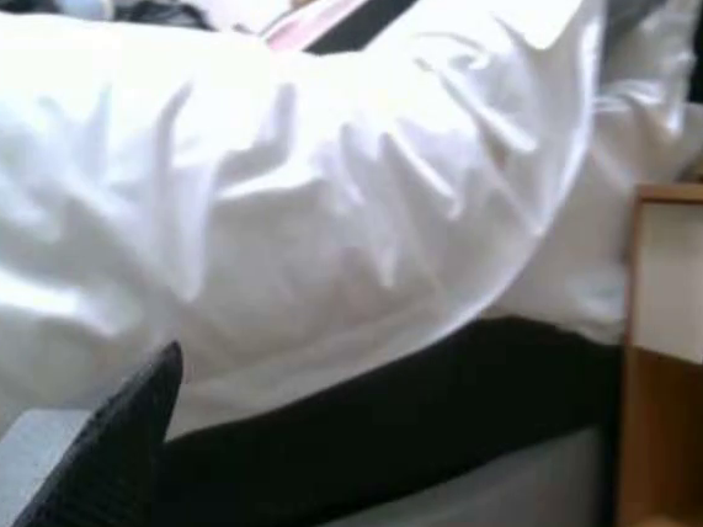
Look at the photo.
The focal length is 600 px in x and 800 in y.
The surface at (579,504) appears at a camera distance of 78 centimeters.
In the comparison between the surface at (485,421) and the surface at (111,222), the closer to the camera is the surface at (111,222).
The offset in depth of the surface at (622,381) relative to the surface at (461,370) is 14 centimeters.
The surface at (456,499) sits 65 centimeters from the camera.
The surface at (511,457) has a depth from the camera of 71 centimeters.
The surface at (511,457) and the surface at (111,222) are 49 centimeters apart.
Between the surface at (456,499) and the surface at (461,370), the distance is 11 centimeters.
